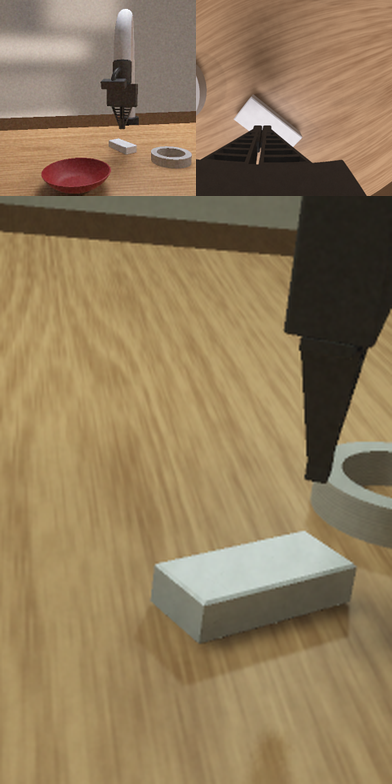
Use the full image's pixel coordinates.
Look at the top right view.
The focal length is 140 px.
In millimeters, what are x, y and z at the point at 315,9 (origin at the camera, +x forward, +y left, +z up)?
(188, -39, 139)

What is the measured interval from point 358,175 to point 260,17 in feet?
1.203

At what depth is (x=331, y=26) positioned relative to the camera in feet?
0.645

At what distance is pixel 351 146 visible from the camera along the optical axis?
0.244m

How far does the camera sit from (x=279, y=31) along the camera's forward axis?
18.6 centimetres

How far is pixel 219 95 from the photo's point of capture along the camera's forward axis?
7.39 inches

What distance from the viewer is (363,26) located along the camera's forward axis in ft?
0.671

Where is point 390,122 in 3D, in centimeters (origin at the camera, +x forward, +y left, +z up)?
(25.2, -21.5, -4.7)

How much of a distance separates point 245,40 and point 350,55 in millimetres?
164

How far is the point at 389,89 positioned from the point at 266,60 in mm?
239

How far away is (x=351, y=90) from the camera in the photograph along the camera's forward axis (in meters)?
0.221

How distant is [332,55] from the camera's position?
0.205m

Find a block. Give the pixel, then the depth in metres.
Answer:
(266, 117), 0.182 metres

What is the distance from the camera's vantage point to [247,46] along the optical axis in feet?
0.599
